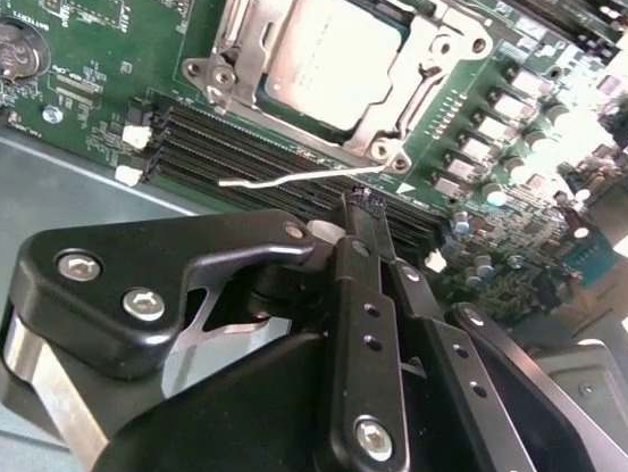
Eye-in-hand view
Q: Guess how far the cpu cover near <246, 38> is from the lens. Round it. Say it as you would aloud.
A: Sixteen centimetres.
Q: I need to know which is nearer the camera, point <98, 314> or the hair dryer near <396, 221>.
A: Not in this picture.
